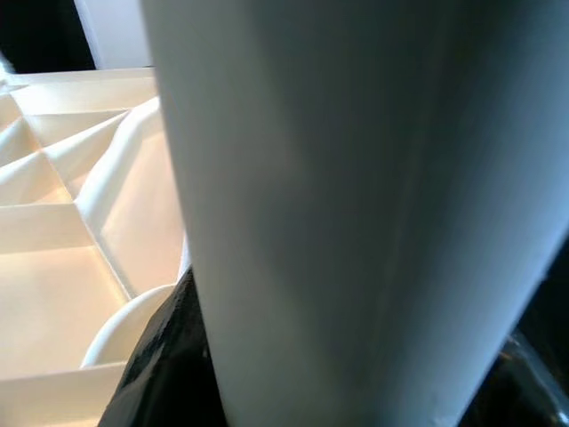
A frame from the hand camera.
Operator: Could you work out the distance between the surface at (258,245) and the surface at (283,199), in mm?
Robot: 8 mm
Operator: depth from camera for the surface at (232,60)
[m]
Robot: 0.044 m
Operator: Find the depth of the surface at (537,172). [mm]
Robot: 47 mm
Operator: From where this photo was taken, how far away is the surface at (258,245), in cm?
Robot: 5.1 cm
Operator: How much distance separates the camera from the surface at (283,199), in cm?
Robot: 4.8 cm
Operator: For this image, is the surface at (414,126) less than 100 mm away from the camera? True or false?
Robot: True
